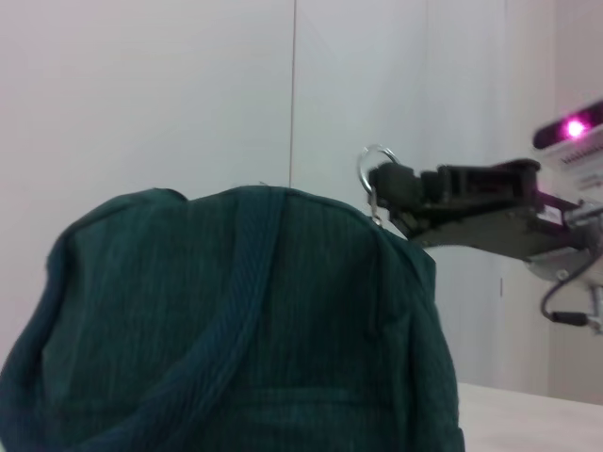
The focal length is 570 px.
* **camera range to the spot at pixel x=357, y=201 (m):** 0.809
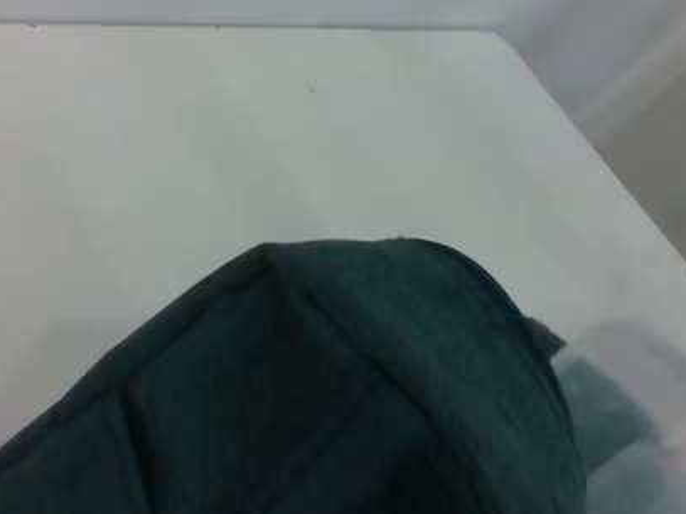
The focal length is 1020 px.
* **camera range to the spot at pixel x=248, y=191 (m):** 0.511
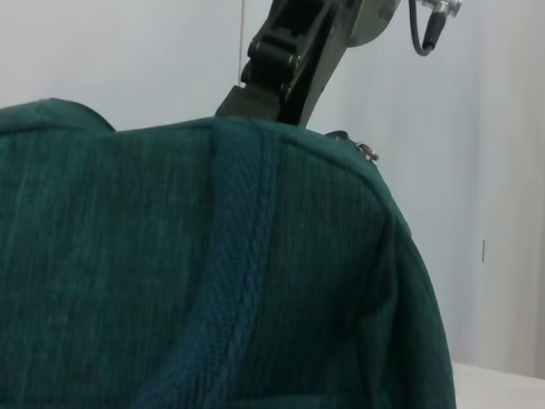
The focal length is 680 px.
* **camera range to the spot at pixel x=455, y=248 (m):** 1.119
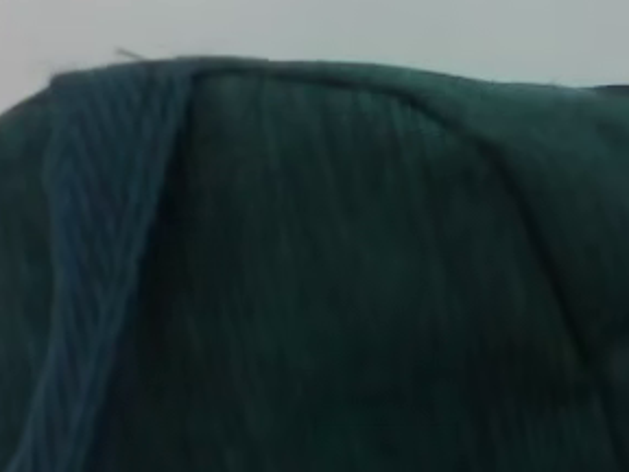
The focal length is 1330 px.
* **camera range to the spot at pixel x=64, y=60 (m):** 0.472
